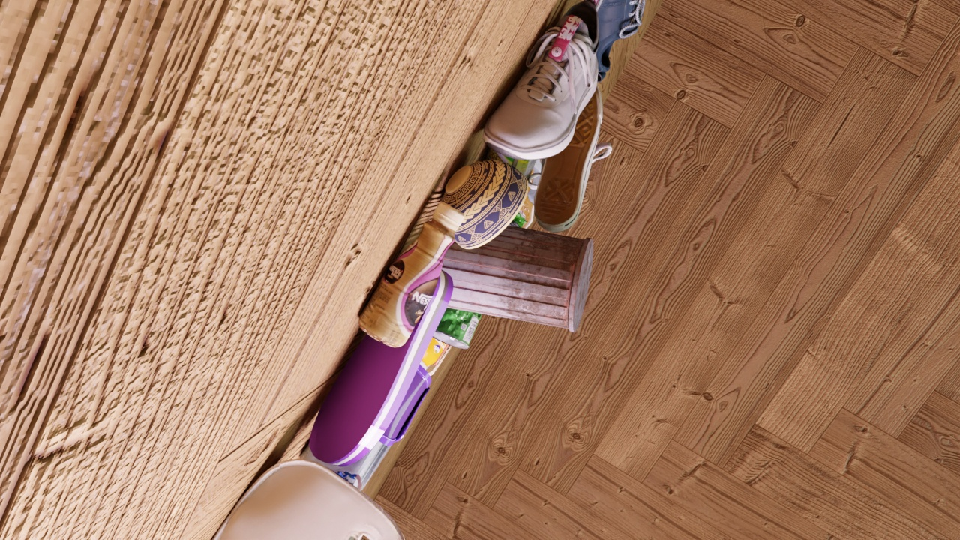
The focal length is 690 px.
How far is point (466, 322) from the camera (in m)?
0.979
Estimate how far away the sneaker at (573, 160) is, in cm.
97.5
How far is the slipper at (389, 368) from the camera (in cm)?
83.6
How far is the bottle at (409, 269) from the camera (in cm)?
76.5
